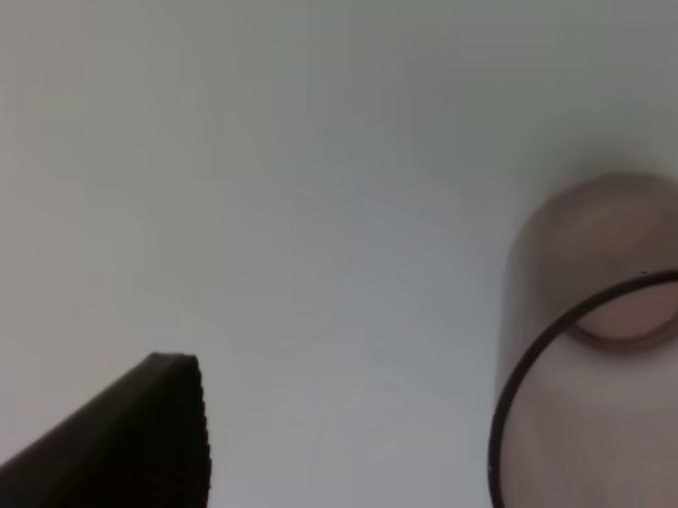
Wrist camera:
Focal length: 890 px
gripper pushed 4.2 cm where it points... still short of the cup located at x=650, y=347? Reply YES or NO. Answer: YES
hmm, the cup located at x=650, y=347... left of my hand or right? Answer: right
